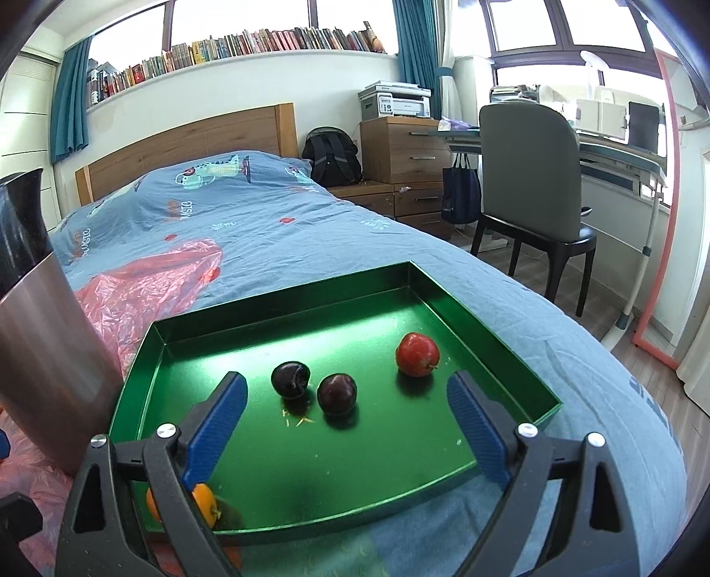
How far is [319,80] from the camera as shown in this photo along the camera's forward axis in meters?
1.399

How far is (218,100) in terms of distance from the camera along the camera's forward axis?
1248mm

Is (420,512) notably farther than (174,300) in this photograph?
No

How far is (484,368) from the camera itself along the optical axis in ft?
0.643

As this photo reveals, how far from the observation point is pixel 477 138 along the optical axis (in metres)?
1.002

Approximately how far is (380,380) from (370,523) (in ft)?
0.359

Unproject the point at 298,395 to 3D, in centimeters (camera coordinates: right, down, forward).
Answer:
(-3.5, 7.0, 18.7)

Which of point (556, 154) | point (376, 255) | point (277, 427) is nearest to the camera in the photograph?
point (277, 427)

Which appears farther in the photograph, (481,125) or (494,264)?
(494,264)

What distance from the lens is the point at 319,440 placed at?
6.40 inches

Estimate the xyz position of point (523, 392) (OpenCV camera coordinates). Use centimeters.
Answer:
(12.5, 6.7, 15.5)

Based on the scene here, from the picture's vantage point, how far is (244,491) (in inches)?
5.11

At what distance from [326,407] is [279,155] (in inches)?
67.10

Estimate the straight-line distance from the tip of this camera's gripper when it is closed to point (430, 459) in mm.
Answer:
82

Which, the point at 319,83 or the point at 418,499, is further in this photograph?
the point at 319,83

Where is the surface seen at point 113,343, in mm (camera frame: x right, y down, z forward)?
(-272, 53, 229)

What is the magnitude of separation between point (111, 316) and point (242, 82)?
5.673 ft

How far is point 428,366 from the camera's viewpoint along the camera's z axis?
7.28 inches

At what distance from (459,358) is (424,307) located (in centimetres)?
7.9

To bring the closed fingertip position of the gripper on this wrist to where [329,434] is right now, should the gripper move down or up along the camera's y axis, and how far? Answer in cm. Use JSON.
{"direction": "down", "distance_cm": 5.4}

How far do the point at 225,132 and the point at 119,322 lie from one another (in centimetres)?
154.2

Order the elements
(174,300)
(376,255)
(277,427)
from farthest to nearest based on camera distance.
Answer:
(376,255)
(174,300)
(277,427)

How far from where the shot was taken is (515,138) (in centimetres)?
65.0

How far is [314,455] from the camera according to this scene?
0.153 meters

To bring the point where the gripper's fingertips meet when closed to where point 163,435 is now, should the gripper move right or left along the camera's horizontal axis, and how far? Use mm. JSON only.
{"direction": "left", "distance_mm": 58}

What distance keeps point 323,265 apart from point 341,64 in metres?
1.860

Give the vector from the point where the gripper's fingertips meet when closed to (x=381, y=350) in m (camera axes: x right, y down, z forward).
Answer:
(0.029, 0.009, 0.102)
